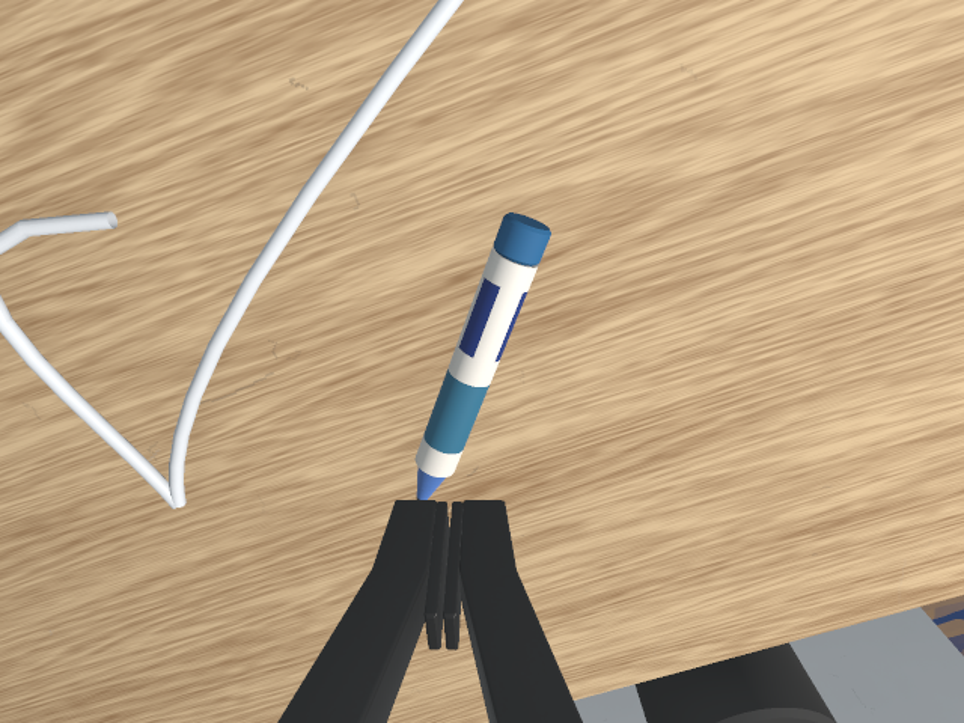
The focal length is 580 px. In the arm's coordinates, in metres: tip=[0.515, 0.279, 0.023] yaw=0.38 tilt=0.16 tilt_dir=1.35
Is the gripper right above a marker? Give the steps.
Marker: pixel (479, 347)
Where the gripper would land: (446, 355)
Offset right in the image ≈ 0.010 m
Offset up in the image ≈ 0.010 m
Image right, in the arm's axes = (cos(yaw), sin(yaw)) = (cos(0.38), sin(0.38)) = (0.929, 0.371)
Image up, in the arm's axes = (-sin(yaw), cos(yaw)) = (-0.371, 0.929)
Move = offset right × image right + offset up × image up = 0.010 × (0.929, 0.371) + 0.010 × (-0.371, 0.929) = (0.006, 0.013) m
Goal = tip + move = (0.515, 0.279) + (0.006, 0.013) = (0.521, 0.292) m
Length of the move = √(0.006² + 0.013²) = 0.014 m
Lined up (within 0.02 m)? 0.014 < 0.02, so yes
